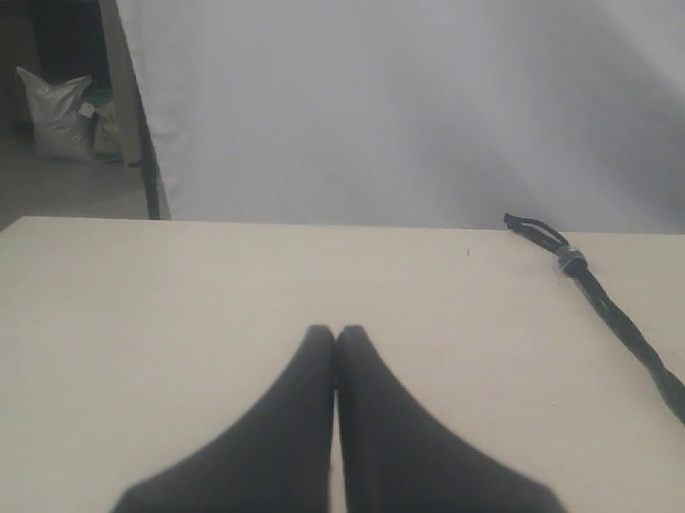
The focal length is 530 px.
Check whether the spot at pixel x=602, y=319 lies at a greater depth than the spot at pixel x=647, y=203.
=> No
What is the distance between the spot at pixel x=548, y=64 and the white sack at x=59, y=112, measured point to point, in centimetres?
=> 267.7 cm
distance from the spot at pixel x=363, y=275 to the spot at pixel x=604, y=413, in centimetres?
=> 24.5 cm
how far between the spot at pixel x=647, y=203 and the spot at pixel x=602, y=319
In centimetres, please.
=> 33.4 cm
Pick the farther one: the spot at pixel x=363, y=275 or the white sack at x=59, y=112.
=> The white sack at x=59, y=112
